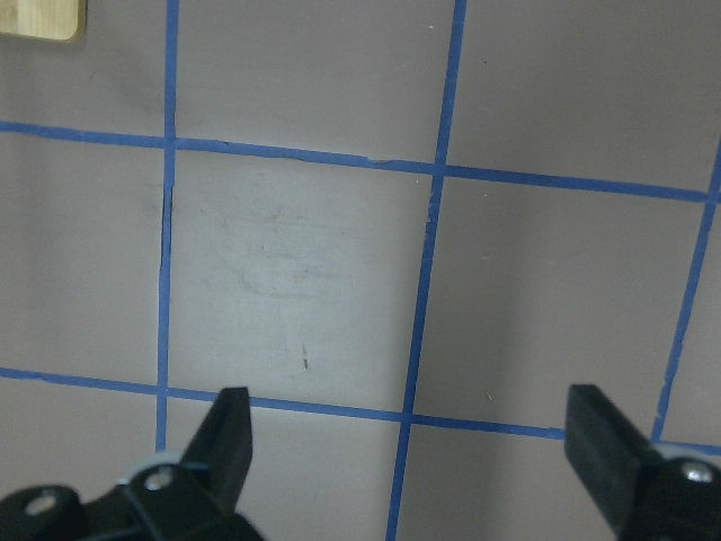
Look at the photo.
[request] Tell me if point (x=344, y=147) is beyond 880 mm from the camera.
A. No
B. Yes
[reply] A.
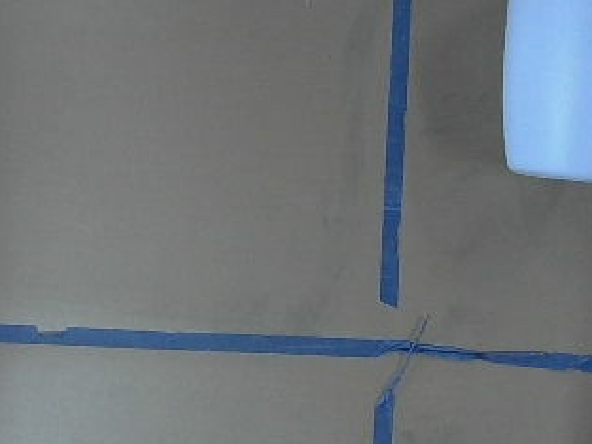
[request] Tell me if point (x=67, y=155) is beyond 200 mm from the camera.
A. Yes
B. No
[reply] A.
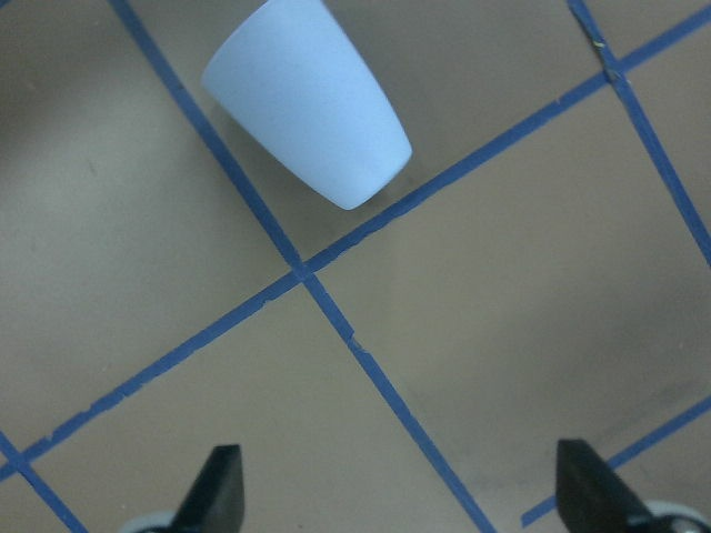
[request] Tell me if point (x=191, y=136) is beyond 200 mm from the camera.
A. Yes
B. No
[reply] A.
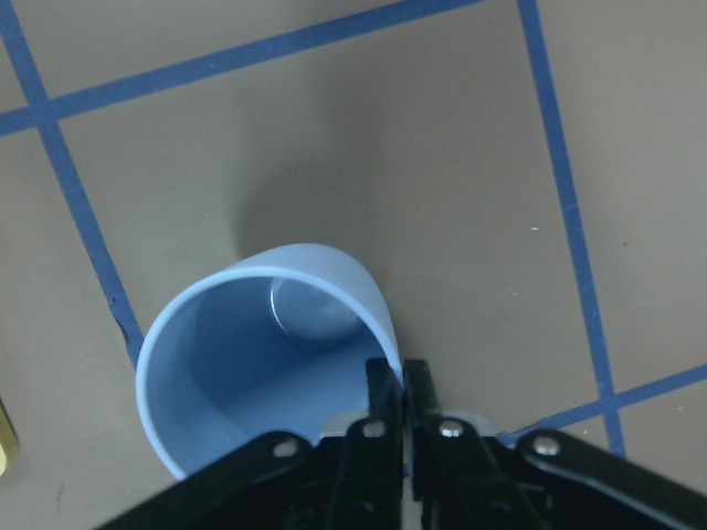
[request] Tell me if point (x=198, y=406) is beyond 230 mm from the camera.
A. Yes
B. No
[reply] B.
